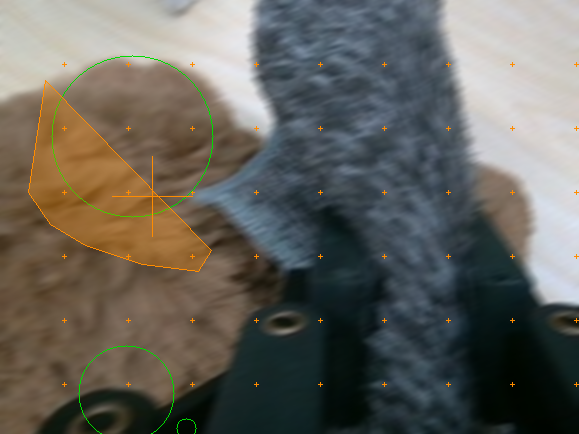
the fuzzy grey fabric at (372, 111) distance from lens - 8 cm
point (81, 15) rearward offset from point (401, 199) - 21 cm
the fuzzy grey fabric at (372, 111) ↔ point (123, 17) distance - 24 cm
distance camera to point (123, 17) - 29 cm
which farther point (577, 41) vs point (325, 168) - point (577, 41)
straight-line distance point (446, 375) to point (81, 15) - 29 cm
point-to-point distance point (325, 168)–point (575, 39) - 24 cm
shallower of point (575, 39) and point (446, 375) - point (446, 375)
